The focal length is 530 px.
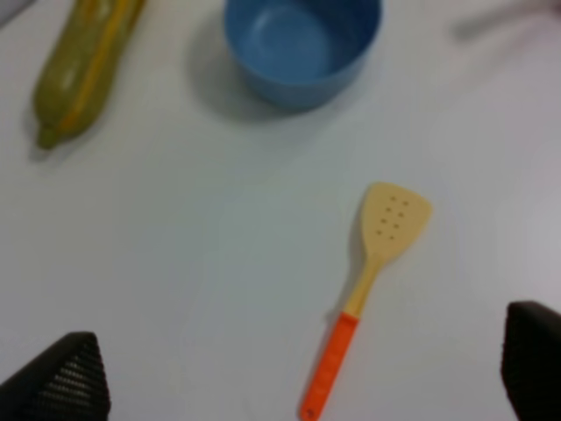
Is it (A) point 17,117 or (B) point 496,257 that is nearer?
(B) point 496,257

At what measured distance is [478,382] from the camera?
14.19 inches

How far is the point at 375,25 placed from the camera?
0.41 metres

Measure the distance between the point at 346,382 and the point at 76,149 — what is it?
280 millimetres

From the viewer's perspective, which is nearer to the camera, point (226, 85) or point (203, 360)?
point (203, 360)

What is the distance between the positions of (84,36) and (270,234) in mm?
215

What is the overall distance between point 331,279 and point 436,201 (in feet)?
0.32

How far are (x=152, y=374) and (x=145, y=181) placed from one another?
0.483 feet

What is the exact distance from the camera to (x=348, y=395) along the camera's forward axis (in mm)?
364

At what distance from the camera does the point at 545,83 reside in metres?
0.42

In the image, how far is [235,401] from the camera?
368 mm

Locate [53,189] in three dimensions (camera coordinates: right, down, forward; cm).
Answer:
(-18.1, -1.4, 43.1)

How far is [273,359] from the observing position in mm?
375

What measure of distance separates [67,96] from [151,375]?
21.7 cm

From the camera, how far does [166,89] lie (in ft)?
1.48

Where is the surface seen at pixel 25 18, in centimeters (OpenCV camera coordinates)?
(-23.0, -17.1, 48.8)

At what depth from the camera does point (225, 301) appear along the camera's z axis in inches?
15.36

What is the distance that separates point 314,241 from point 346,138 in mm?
88

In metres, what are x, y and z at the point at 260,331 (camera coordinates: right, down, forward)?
(-0.013, 0.088, 0.381)

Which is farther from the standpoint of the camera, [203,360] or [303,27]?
[303,27]

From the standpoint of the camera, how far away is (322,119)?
1.407 feet
